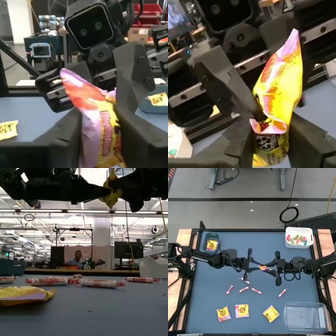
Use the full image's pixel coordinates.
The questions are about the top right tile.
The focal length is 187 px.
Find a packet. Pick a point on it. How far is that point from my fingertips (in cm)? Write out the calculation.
Where the fingertips would meet: at (270, 121), depth ≈ 11.0 cm
Packet: at (282, 75), depth ≈ 8.9 cm
Ahead = object depth - fingertip depth = 8.9 - 11.0 = -2.1 cm
Right of the fingertips ≈ 0.4 cm
Down from the fingertips ≈ -2.6 cm
Distance = √(ahead² + right² + down²) = √((-2.1)² + 0.4² + (-2.6)²) = 3.4 cm
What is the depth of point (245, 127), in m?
0.080
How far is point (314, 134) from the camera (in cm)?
7.3
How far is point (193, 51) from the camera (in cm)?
100.5
